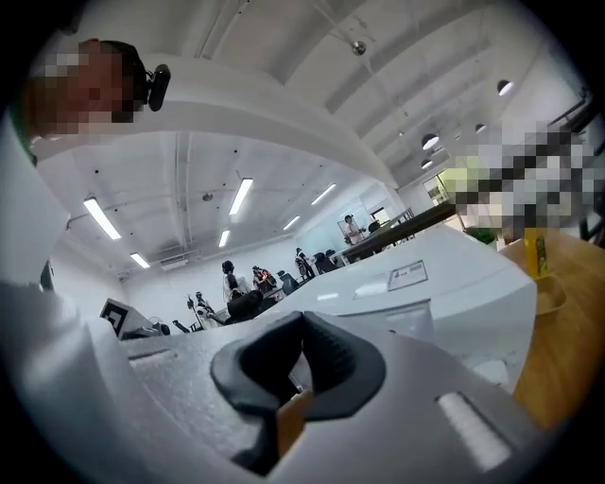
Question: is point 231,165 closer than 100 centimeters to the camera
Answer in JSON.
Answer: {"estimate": false}

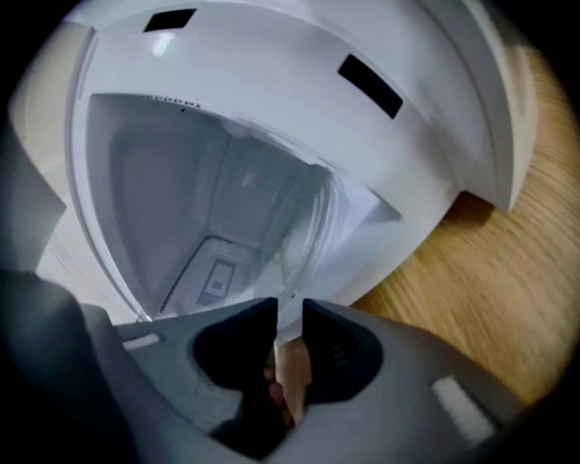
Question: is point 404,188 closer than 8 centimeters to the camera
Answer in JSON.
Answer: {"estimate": true}

